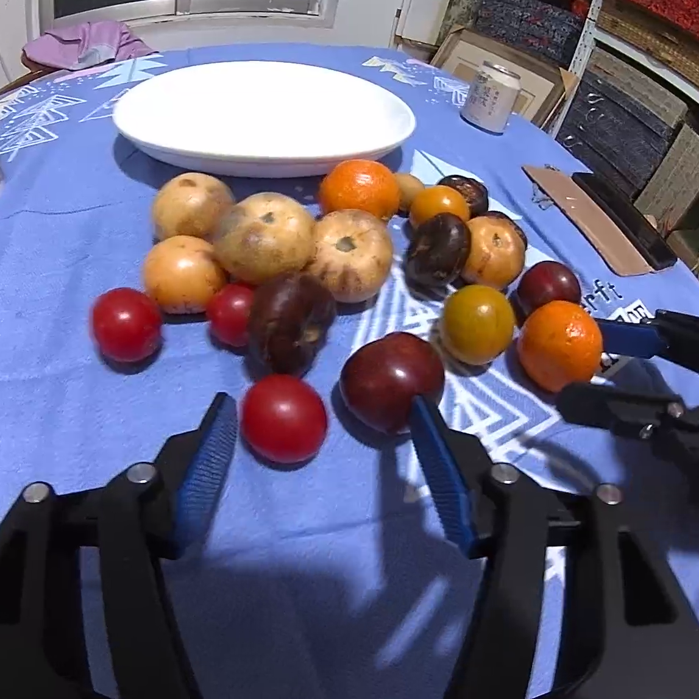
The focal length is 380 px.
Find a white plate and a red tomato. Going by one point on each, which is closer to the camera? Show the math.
White plate: at (237, 117), depth ≈ 30.6 cm
Red tomato: at (284, 417), depth ≈ 11.6 cm
Comparison: 11.6 < 30.6
Answer: red tomato
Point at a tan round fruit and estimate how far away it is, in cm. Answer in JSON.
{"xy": [183, 273], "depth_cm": 15.1}
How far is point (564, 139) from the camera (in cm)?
104.3
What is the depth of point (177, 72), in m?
0.311
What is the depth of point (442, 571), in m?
0.106
